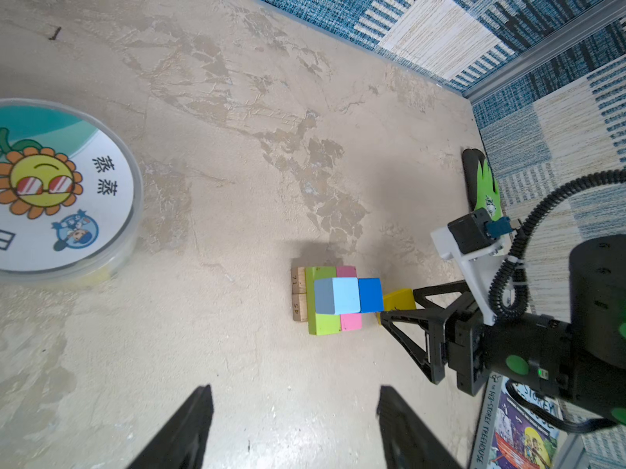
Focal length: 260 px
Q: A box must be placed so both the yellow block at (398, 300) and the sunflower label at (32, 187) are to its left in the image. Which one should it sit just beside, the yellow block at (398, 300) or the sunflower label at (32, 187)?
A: the yellow block
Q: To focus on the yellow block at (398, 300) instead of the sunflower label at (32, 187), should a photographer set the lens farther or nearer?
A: farther
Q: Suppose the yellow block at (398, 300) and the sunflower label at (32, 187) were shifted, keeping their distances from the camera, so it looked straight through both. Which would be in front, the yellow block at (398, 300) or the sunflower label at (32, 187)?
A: the sunflower label
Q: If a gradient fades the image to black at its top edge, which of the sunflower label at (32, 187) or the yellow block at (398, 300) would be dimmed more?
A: the sunflower label
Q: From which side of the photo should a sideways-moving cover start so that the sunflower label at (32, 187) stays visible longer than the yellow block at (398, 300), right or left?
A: right
